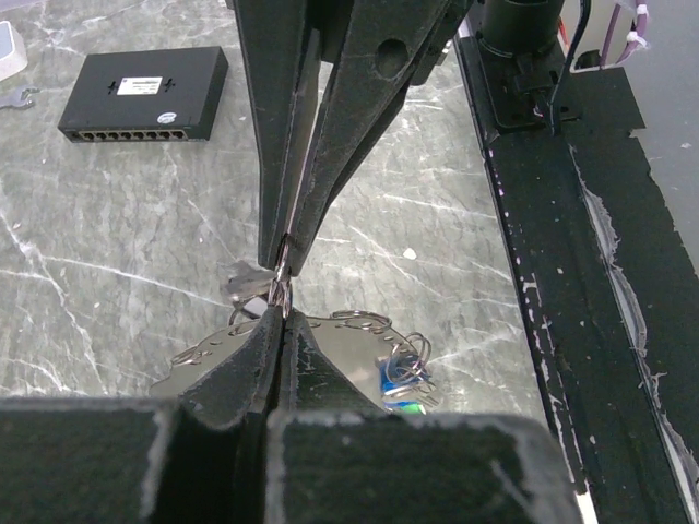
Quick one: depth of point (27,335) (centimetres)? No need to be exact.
39 centimetres
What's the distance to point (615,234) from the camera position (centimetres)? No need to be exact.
37 centimetres
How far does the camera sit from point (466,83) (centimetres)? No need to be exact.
45 centimetres
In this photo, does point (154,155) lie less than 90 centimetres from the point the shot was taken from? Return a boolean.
True
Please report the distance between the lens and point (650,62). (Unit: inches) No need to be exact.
17 inches
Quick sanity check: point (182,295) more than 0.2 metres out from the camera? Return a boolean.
True
